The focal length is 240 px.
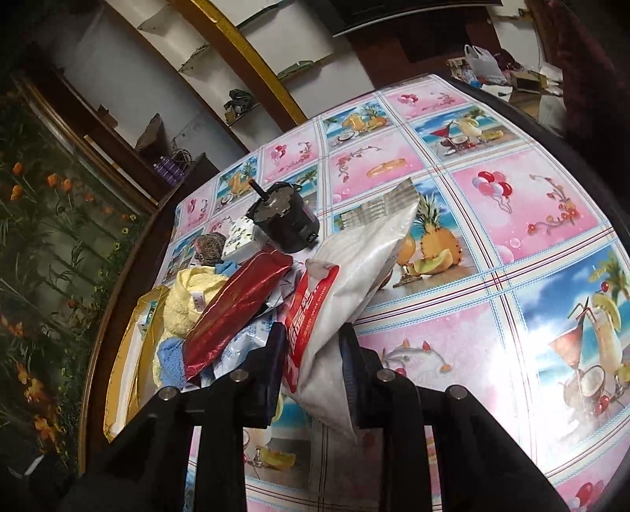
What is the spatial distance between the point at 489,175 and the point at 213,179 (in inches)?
23.35

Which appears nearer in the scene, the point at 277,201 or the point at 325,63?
the point at 277,201

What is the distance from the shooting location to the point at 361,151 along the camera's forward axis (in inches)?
13.08

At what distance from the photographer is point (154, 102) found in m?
1.158

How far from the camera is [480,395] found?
10.9 centimetres

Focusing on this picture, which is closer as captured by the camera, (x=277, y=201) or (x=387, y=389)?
(x=387, y=389)

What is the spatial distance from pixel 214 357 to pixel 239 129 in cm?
150.4

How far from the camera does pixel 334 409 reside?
0.092 meters

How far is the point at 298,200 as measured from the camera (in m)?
0.249

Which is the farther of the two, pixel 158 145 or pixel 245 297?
pixel 158 145

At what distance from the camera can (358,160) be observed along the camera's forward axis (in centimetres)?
31.9

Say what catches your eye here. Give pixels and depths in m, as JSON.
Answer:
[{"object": "white-and-red plastic wet-wipe packet", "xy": [354, 292], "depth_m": 0.104}, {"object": "shiny red foil bag", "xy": [232, 315], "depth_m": 0.204}]

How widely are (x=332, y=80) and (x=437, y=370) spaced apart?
157.6 cm

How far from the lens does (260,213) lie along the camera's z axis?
0.255 metres

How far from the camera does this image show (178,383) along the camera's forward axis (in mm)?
222

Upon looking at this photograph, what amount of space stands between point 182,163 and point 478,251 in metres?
1.774

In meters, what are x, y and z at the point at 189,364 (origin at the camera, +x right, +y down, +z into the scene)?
(-0.117, 0.093, 0.197)

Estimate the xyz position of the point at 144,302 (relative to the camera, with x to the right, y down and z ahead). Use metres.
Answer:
(-0.340, 0.072, 0.403)
